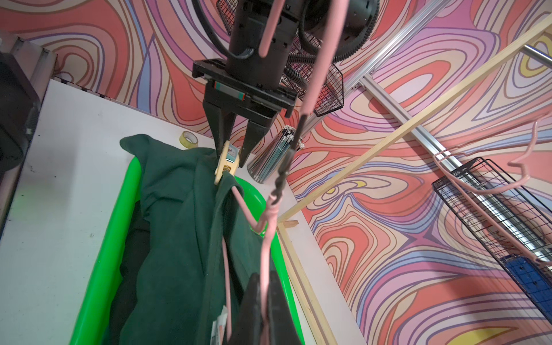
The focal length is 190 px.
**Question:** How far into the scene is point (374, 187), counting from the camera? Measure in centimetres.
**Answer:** 66.1 cm

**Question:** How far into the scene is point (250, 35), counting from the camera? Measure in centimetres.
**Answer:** 16.2 cm

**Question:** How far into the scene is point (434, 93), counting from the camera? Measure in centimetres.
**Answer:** 59.4 cm

